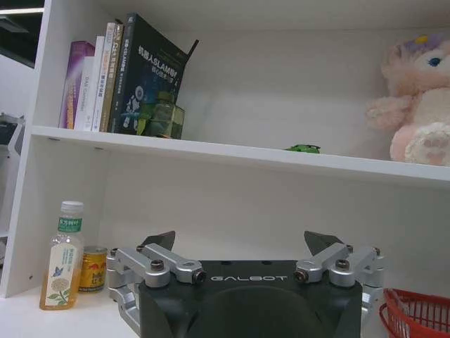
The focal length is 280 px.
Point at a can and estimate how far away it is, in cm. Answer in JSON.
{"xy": [94, 256], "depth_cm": 60.6}
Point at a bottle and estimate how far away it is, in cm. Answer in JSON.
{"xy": [61, 277], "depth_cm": 52.3}
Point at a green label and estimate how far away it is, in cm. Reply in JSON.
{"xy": [67, 224], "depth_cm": 53.6}
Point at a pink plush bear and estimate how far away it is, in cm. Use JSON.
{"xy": [416, 70], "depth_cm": 49.3}
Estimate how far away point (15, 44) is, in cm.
587.1
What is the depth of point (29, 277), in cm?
58.8
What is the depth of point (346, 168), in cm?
39.1
